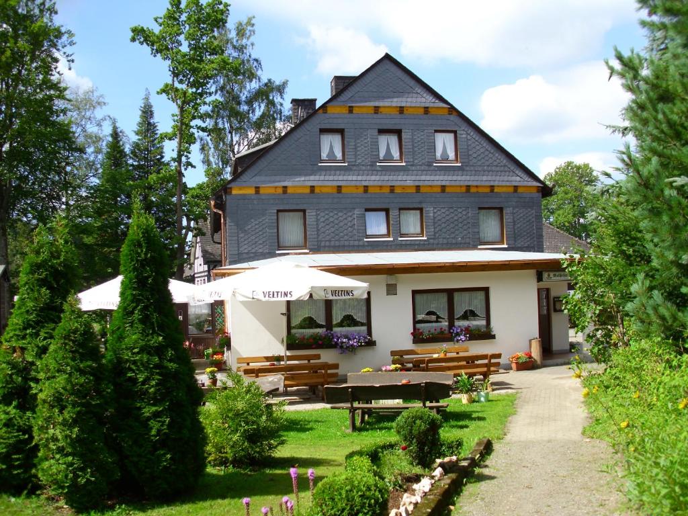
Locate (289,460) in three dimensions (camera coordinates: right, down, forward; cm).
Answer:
(-70, 259, 846)

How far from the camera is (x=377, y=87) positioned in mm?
22906

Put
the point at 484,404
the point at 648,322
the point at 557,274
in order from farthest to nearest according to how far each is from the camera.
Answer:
the point at 557,274 > the point at 484,404 > the point at 648,322

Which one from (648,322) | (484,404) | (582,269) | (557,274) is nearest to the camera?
(648,322)

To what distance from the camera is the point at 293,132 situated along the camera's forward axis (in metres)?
22.0

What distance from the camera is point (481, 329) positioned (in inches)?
739

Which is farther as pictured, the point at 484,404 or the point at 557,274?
the point at 557,274

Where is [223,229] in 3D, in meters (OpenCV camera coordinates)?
(-4.59, -1.09, 25.20)

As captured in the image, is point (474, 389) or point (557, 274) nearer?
point (474, 389)

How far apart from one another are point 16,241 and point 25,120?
74.7 feet

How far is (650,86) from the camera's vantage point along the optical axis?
6477 mm

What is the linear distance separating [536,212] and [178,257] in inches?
743

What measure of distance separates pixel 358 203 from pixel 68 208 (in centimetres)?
2141

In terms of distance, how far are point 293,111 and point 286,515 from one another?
22897 mm

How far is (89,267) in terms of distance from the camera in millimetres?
37062

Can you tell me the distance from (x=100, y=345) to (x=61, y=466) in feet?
3.86

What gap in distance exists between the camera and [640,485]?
4289mm

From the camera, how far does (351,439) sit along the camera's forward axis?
10078mm

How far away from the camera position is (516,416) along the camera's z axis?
36.8ft

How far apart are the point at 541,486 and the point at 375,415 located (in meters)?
5.64

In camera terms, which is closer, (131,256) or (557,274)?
(131,256)

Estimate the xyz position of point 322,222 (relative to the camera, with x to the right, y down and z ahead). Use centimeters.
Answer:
(-72, -117, 2194)

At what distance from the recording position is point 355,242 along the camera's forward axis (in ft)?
72.8
